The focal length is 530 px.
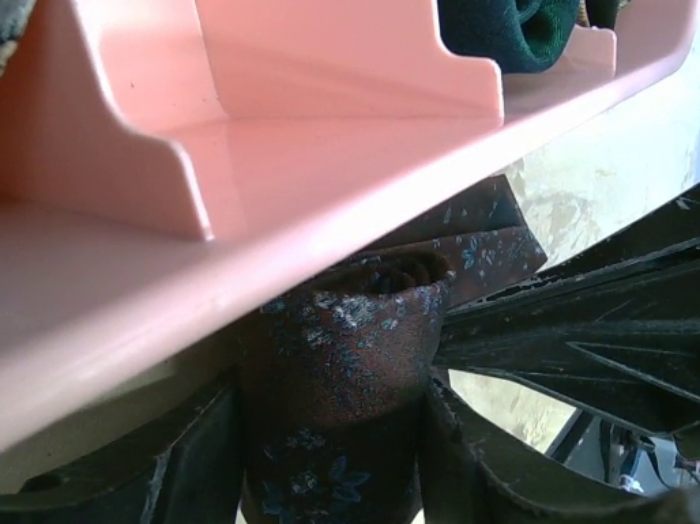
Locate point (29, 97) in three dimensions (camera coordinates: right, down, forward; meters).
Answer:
(-0.035, -0.018, 0.059)

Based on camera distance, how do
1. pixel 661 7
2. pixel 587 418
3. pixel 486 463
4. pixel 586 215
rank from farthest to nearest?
pixel 587 418 → pixel 586 215 → pixel 661 7 → pixel 486 463

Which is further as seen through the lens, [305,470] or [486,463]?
[305,470]

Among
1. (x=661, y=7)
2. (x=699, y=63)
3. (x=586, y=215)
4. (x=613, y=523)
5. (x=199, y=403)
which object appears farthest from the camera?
(x=699, y=63)

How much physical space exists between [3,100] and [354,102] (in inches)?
2.40

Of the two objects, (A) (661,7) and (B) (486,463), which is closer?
(B) (486,463)

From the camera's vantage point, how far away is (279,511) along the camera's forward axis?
4.75 inches

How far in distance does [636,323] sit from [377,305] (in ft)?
0.213

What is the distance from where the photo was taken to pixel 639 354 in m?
0.141

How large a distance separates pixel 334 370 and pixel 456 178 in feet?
0.176

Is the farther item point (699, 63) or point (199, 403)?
point (699, 63)

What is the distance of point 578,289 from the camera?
136mm

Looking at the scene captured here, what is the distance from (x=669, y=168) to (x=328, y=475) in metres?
0.545

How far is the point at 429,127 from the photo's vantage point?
0.287ft

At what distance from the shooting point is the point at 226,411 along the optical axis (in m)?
0.112

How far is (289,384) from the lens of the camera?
0.364ft

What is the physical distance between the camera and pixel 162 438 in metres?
0.090

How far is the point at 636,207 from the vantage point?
0.453 meters

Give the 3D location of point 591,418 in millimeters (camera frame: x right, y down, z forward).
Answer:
(198, 128, 421)

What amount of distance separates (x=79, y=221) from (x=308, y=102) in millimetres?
66

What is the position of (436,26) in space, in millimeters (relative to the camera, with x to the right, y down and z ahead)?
(14, -39, 90)

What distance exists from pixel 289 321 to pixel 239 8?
0.228 ft

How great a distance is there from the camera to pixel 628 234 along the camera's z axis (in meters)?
0.135
